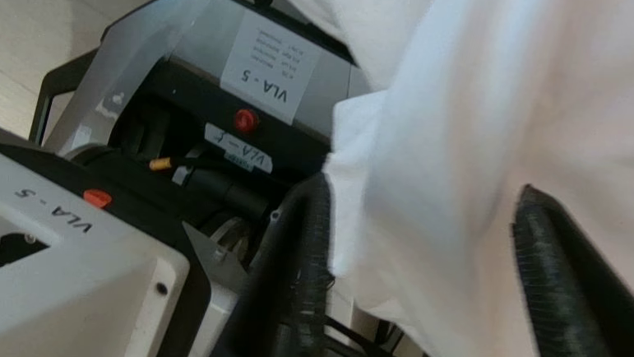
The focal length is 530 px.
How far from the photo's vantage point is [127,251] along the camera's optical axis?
41.2 centimetres

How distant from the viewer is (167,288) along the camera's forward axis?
1.401ft

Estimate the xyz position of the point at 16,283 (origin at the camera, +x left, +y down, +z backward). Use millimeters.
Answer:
(175, 62, -330)

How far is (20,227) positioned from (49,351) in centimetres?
10.5

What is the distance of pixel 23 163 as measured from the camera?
46.4cm

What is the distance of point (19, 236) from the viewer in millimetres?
417

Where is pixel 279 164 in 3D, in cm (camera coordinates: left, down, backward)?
(4.8, -1.8, -74.5)

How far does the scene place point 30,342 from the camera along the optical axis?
0.321 meters

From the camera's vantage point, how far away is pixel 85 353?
38.5 cm

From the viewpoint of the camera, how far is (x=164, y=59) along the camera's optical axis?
77.7 cm

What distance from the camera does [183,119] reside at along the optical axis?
0.791m

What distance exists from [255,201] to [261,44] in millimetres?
219

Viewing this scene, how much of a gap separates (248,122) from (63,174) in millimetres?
297

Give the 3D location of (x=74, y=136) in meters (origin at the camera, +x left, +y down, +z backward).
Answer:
(0.339, -0.056, -0.802)

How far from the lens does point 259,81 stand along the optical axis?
2.395 feet
